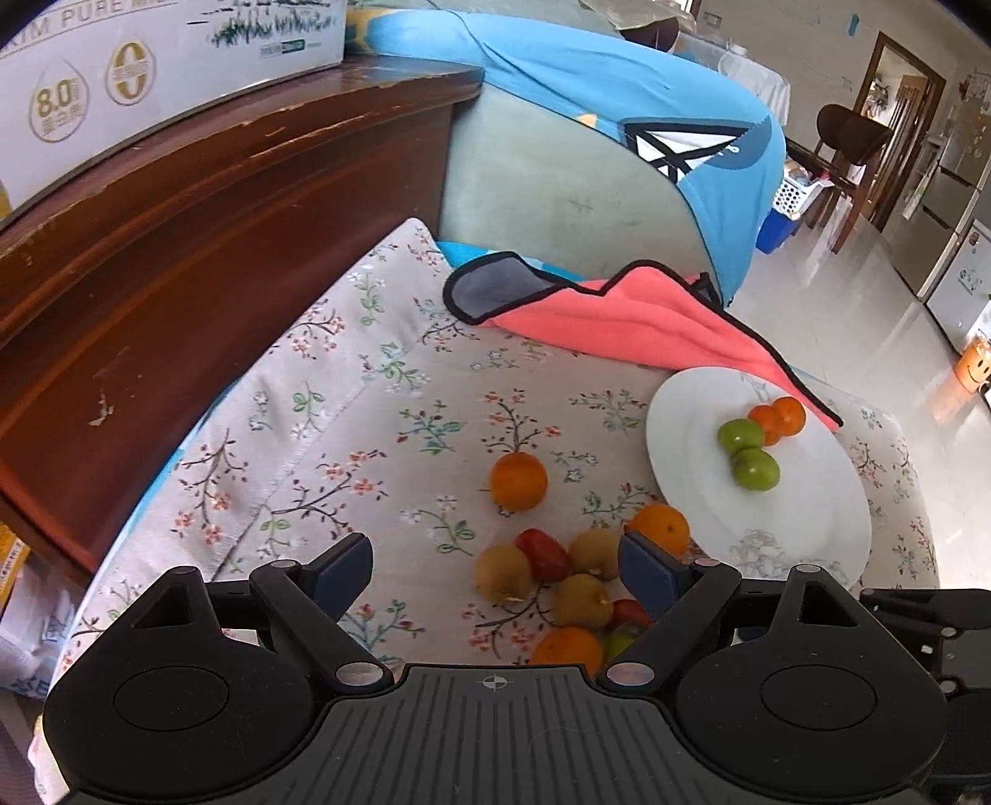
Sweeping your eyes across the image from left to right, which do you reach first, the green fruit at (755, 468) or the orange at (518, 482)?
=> the orange
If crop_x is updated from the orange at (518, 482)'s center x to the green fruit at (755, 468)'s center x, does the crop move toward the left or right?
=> right
